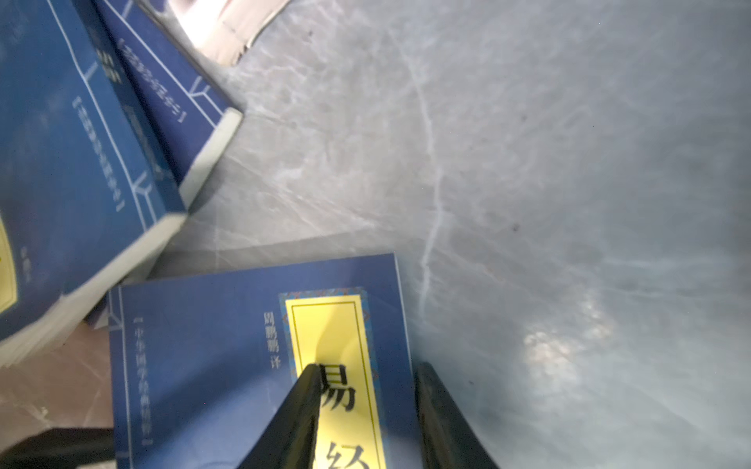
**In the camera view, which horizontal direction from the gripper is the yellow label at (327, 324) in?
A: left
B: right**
A

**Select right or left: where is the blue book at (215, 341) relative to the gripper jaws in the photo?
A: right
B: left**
B

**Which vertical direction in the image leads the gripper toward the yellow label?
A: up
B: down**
A

